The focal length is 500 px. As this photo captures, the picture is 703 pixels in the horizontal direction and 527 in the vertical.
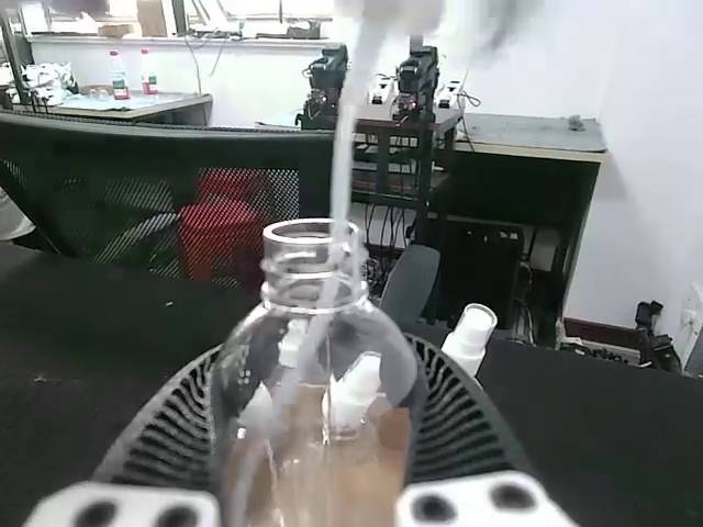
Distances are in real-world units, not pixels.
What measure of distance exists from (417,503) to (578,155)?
5.953 ft

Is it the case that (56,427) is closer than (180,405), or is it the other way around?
(180,405)

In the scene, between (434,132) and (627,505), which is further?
(434,132)

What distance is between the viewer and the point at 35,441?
14.55 inches

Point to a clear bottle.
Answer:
[313, 269]

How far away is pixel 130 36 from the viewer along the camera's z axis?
2502mm

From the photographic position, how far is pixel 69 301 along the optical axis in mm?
545

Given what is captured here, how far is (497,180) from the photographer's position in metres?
1.915

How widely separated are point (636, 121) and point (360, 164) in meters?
0.962

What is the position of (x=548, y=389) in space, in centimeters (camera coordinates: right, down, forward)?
(17.1, 11.0, 42.1)

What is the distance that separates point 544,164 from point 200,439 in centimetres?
193.5

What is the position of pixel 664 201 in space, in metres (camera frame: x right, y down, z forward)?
(1.070, -0.191, 1.681)

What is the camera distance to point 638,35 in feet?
5.447

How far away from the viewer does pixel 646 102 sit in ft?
5.499

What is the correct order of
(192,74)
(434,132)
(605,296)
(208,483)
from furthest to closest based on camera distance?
(192,74), (605,296), (434,132), (208,483)

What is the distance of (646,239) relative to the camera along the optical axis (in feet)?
5.718

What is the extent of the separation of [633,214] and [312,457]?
1952 mm

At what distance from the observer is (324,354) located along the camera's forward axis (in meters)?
0.103
